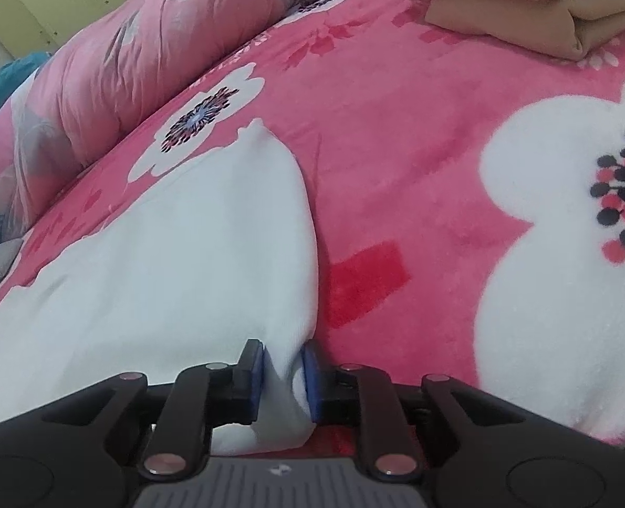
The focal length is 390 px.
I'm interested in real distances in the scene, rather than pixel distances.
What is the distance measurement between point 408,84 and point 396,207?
15.4 centimetres

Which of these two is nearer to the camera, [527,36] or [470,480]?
[470,480]

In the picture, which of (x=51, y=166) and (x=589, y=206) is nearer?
(x=589, y=206)

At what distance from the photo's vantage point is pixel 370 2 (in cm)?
53.0

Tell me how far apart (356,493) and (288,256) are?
12.3cm

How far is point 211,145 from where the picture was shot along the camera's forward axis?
433 millimetres

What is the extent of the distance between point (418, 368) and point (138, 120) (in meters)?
0.766

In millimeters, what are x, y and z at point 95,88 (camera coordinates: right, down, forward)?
(-420, -330, 638)

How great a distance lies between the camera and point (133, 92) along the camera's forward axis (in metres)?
0.669

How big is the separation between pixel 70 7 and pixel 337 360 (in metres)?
2.513

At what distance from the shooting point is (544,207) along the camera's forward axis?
0.147 meters

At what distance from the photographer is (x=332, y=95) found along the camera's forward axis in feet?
1.163

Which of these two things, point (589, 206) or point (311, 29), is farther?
point (311, 29)

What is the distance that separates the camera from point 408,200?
198 mm

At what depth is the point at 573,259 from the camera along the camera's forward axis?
12.3 centimetres

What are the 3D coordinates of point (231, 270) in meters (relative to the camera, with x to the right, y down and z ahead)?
(-0.036, 0.008, 0.175)

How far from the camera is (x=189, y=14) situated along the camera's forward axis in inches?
24.52
